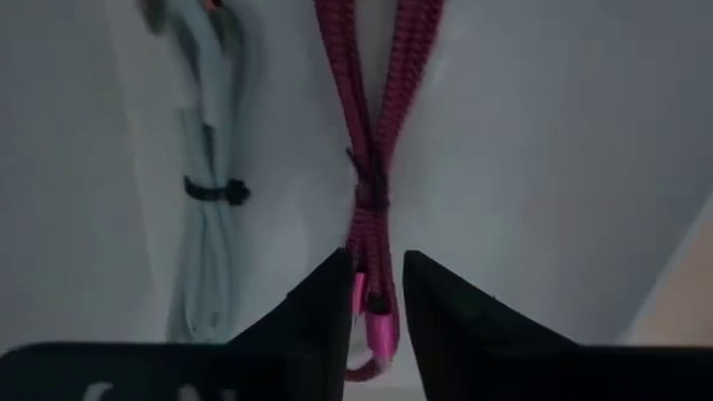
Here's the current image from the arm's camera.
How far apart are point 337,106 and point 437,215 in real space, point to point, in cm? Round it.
Roughly 5 cm.
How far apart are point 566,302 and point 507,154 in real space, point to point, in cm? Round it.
Roughly 7 cm.
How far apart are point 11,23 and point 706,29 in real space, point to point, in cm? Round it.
Roughly 18 cm.
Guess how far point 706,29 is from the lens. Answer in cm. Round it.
Roughly 11 cm.
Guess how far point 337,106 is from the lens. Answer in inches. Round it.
Roughly 4 in.
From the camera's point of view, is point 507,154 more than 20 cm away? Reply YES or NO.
NO.
